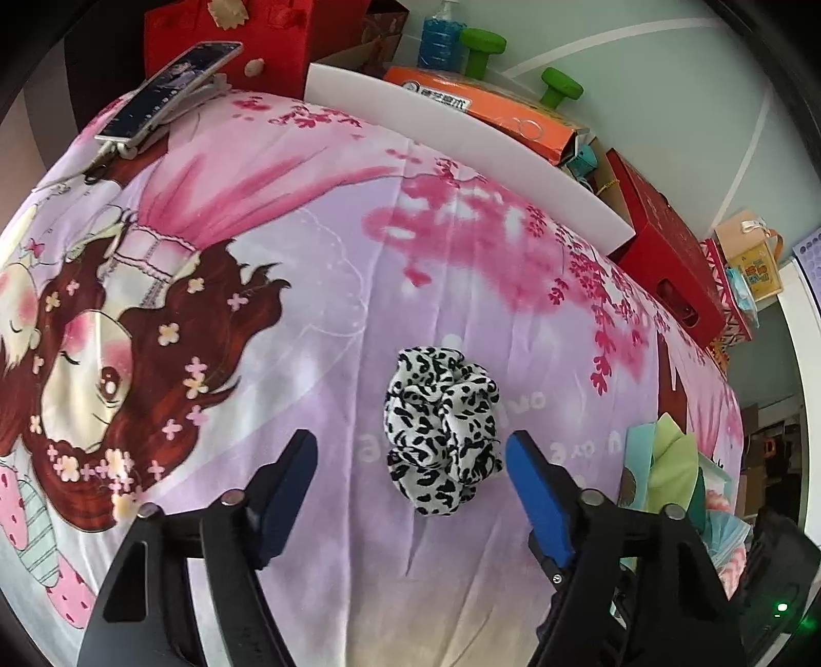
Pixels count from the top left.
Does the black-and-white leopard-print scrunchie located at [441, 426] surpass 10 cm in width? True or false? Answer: false
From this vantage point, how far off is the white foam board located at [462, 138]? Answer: 26.0 cm
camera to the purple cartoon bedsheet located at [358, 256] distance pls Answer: 18.6 cm
